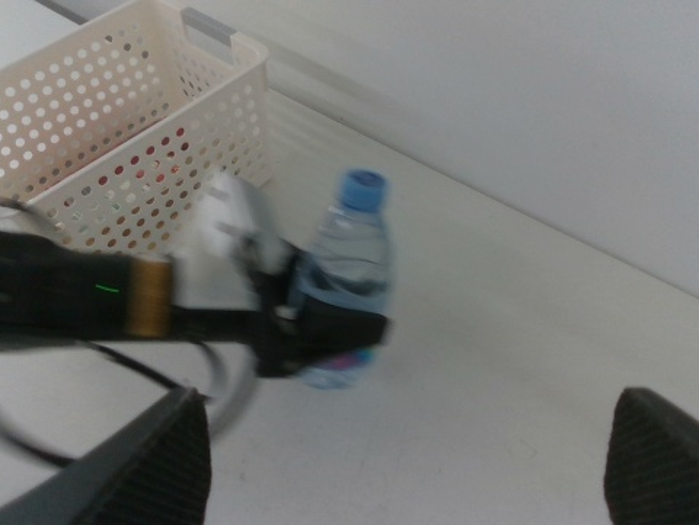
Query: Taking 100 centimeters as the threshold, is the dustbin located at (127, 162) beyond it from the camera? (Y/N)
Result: N
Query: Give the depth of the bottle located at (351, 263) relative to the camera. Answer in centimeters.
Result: 40.7 centimeters
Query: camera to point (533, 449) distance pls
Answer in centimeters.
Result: 51.1 centimeters
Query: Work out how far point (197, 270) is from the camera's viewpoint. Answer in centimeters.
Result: 40.8 centimeters
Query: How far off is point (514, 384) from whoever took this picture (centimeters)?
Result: 55.1 centimeters
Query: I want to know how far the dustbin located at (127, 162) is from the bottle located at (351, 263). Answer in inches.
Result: 8.8 inches
